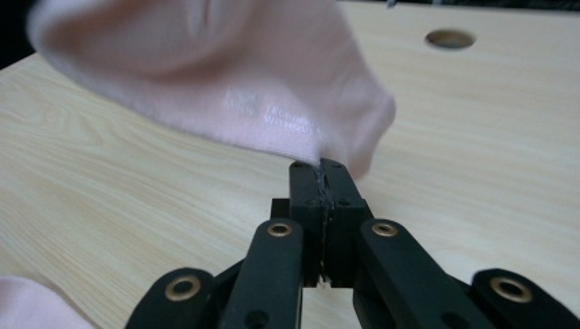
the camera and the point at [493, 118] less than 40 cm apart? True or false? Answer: true
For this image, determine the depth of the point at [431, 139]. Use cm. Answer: approximately 23.1 cm
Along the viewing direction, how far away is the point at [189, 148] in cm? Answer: approximately 25.8 cm
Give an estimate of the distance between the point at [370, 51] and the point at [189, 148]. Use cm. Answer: approximately 22.1 cm
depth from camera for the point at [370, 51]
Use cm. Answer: approximately 32.9 cm
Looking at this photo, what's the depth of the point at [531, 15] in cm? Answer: approximately 33.7 cm
